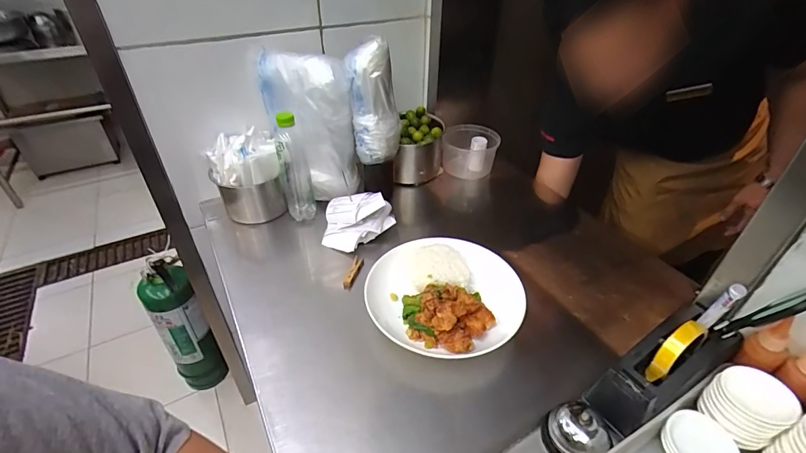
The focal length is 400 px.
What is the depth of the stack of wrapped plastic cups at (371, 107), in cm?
81.8
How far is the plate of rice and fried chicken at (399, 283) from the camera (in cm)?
66.9
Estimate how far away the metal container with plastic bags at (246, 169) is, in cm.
84.0
